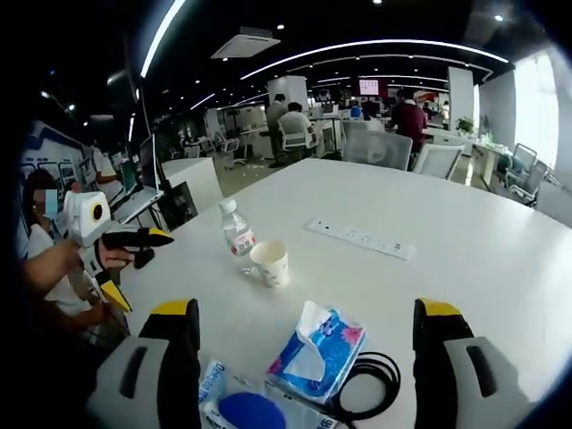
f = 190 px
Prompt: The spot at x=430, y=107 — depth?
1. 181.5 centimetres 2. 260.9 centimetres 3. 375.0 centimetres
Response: 3

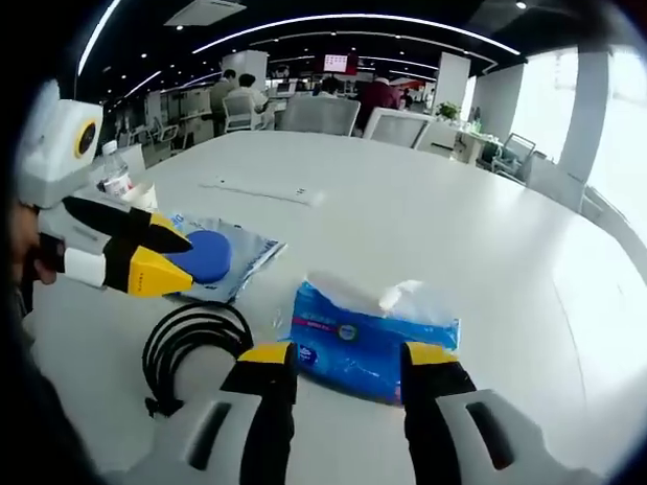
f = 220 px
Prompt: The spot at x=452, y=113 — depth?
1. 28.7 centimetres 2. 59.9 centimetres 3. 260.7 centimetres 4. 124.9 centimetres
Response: 3

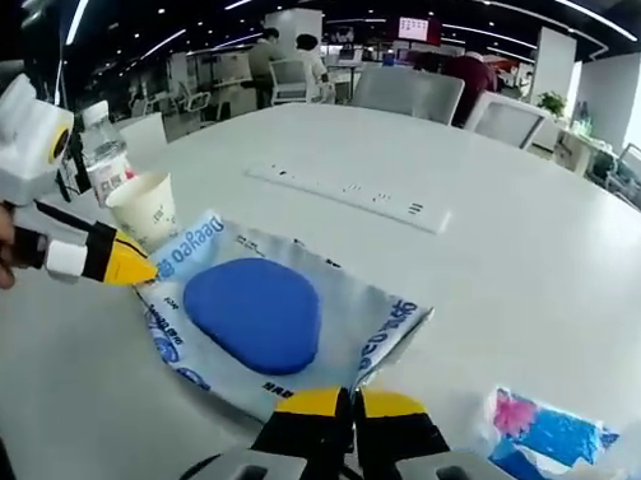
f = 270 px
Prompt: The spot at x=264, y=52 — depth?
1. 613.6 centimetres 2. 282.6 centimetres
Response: 2

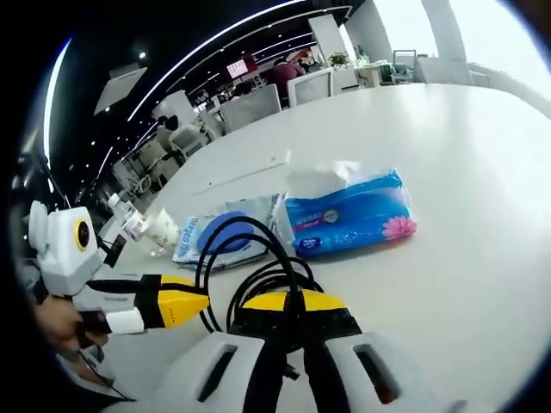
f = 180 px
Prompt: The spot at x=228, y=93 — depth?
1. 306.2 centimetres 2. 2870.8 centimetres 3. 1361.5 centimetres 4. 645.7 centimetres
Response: 1

